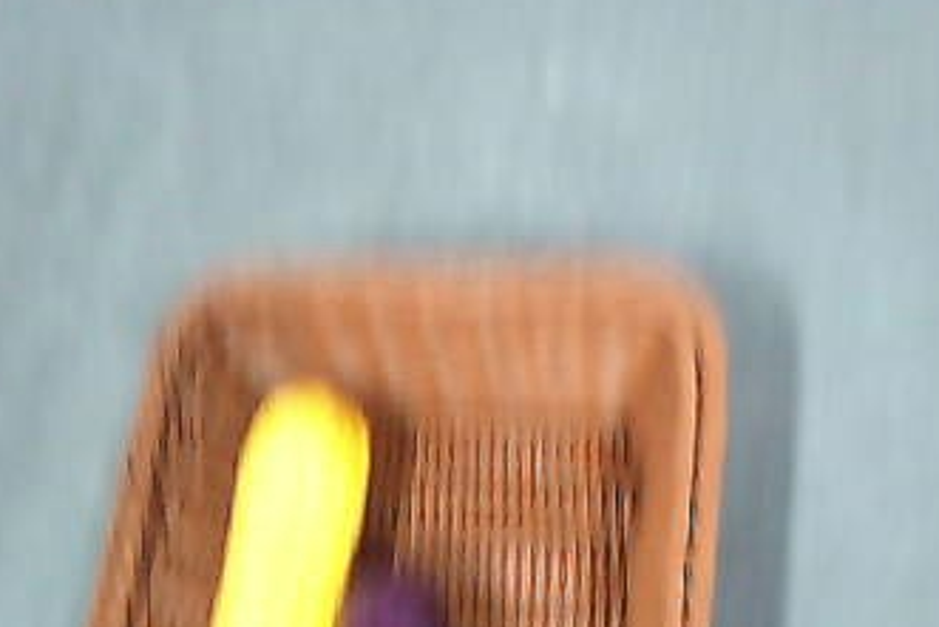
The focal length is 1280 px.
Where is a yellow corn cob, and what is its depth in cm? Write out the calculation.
Location: (302, 475)
Edges: (219, 587), (339, 608)
Span in pixels = sqrt((339 - 219)^2 + (608 - 587)^2) = 122 px
Actual span ≈ 3.9 cm
Depth = focal length * actual span / span in pixels = 1280 * 3.9 / 122 = 40.9 cm
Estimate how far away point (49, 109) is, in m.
0.564
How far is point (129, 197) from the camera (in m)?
0.539
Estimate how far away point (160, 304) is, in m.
0.518
